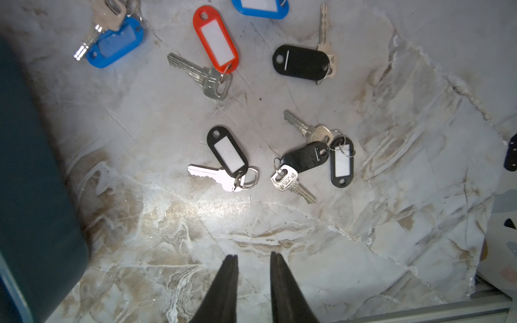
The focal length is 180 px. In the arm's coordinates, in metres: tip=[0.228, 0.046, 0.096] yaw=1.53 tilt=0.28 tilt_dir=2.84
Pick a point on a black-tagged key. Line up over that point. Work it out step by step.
Black-tagged key: at (228, 152)
Going straight down, the gripper lands at: (249, 197)
Offset right in the picture ≈ -0.020 m
Offset up in the picture ≈ 0.042 m
Picture right, in the arm's axes = (cos(yaw), sin(yaw)) = (cos(1.53), sin(1.53)) = (0.041, 0.999)
Picture up, in the arm's axes = (-sin(yaw), cos(yaw)) = (-0.999, 0.041)
Move = offset right × picture right + offset up × picture up = -0.020 × (0.041, 0.999) + 0.042 × (-0.999, 0.041) = (-0.043, -0.018) m
New position = tip + move = (0.228, 0.046) + (-0.043, -0.018) = (0.185, 0.028) m
Length of the move = √((-0.043)² + (-0.018)²) = 0.047 m
Lined up before moving (within 0.02 m)? 0.047 ≥ 0.02, so no
